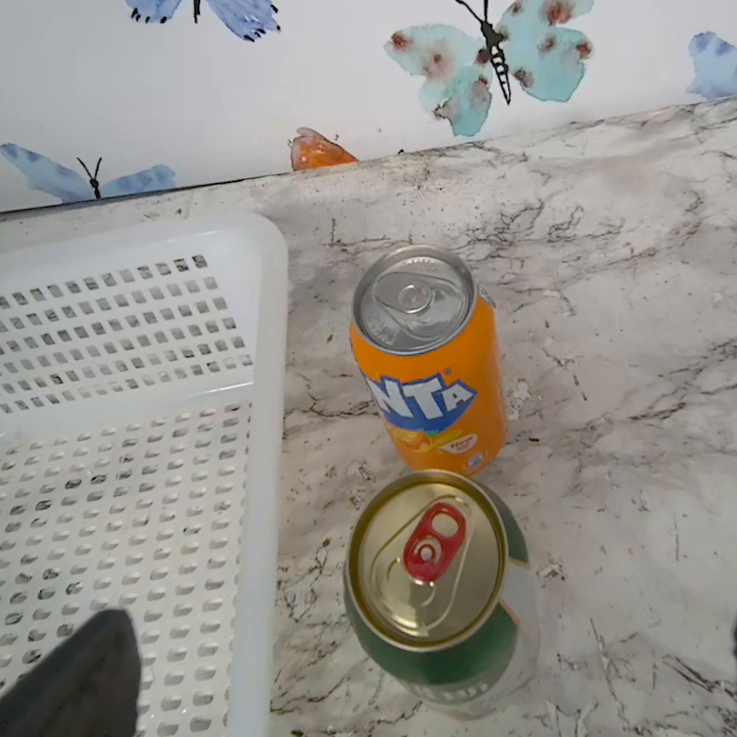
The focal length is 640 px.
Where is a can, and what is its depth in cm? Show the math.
Position in the image: (439, 558)
Edges: (345, 594), (536, 594)
Span in pixels = 536 - 345 = 191 px
Physical span ≈ 6.4 cm
Depth = focal length · physical span / span in pixels = 640 · 6.4 / 191 = 21.4 cm
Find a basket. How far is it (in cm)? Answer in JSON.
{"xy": [32, 467], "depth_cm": 38.7}
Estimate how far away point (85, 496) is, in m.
0.370
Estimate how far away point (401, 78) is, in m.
0.477
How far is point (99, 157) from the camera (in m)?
0.527
